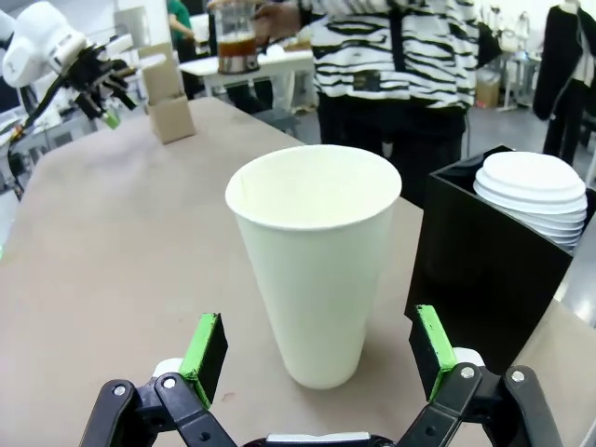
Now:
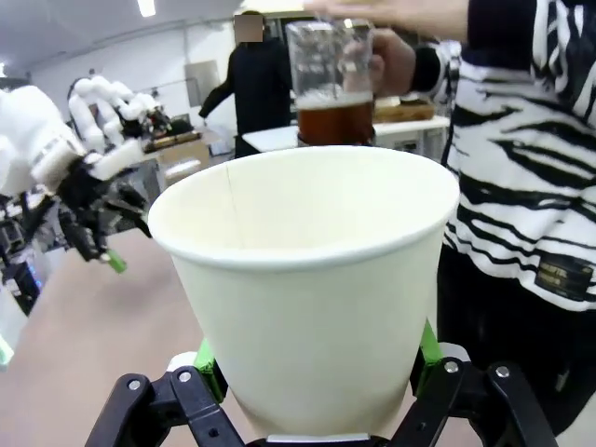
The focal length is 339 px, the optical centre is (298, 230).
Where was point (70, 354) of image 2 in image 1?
[70, 198]
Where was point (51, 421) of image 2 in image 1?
[62, 234]
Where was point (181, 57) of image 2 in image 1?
[111, 5]
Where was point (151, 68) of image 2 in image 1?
[83, 18]
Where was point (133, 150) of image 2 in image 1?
[129, 40]
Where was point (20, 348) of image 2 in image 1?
[21, 212]
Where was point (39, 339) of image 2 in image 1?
[37, 201]
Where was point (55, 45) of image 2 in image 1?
out of view
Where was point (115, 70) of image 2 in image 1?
hidden
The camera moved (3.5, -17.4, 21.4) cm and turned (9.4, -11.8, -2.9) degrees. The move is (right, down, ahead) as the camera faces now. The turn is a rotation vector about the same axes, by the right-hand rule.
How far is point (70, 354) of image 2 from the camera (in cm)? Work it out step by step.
Match in image 1: (70, 198)
Lens distortion: too large to triangulate
Estimated depth ≈ 41.3 cm
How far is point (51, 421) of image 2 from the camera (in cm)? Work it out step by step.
Match in image 1: (62, 234)
Lens distortion: too large to triangulate
Estimated depth ≈ 29.5 cm
